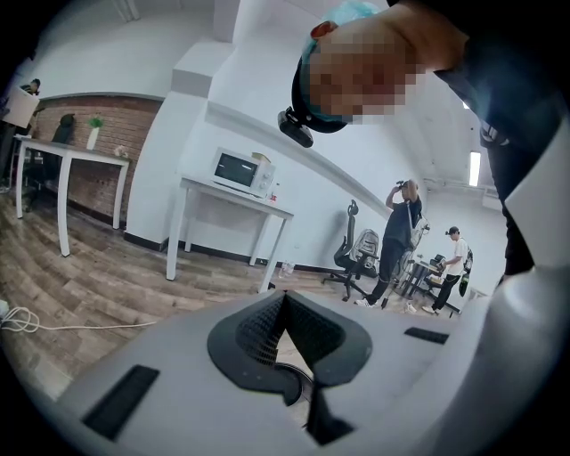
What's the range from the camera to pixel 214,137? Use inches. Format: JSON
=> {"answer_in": 43.5}
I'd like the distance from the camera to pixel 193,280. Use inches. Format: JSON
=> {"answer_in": 36.0}
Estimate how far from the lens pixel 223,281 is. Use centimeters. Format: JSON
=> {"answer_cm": 105.9}
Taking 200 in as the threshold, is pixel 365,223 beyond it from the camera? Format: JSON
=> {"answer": false}
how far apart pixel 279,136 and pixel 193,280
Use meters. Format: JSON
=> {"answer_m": 1.602}
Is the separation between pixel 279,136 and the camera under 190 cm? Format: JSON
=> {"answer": true}
